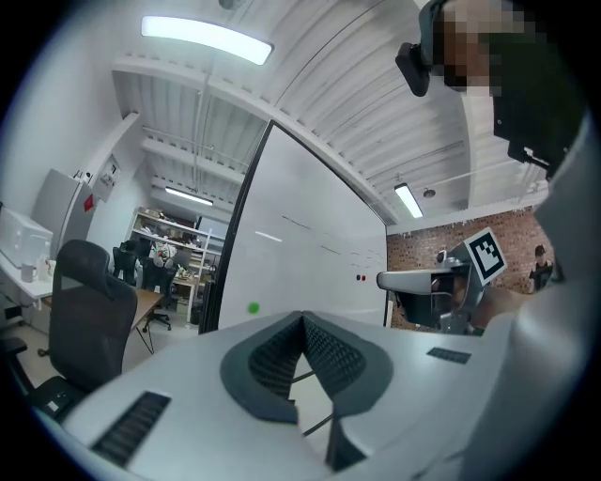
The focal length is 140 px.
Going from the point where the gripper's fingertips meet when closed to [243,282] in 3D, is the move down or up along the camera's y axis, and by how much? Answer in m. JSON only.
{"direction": "down", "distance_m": 0.056}

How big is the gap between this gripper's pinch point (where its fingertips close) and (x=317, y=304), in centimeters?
44.4

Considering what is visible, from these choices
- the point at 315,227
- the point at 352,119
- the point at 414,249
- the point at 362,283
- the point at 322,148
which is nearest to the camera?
the point at 315,227

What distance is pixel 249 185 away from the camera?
38.1 centimetres

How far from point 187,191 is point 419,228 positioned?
641.1 centimetres

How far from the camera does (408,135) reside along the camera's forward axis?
1413 millimetres

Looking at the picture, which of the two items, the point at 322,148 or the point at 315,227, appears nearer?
the point at 315,227

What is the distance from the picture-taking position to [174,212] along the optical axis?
13.930ft

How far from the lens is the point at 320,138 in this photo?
70.62 inches

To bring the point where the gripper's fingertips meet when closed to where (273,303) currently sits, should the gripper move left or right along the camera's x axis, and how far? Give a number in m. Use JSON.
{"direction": "left", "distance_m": 0.088}

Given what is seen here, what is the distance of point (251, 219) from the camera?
0.374m

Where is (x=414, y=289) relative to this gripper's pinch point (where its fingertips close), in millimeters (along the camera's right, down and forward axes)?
(131, 8, 32)

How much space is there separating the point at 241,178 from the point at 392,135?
9.006 feet

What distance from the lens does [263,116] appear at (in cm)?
130.2

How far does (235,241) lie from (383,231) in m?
1.240

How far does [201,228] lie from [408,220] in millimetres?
6670

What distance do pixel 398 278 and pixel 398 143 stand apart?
2.400 metres

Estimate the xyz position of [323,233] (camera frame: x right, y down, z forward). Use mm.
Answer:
(91, -25, 577)

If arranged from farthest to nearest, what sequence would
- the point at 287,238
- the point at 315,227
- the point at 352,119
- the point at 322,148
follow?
1. the point at 322,148
2. the point at 352,119
3. the point at 315,227
4. the point at 287,238

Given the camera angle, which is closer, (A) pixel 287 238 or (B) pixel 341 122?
(A) pixel 287 238

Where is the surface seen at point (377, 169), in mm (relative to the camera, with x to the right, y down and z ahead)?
(1347, -1233, 2169)

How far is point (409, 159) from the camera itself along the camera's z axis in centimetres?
177.4

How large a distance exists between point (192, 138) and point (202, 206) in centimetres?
250.0

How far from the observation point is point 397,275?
6.33 inches

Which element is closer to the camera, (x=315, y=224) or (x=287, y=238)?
(x=287, y=238)

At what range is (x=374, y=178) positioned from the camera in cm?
238.1

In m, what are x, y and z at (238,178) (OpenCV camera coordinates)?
(-1.285, -1.235, 2.618)
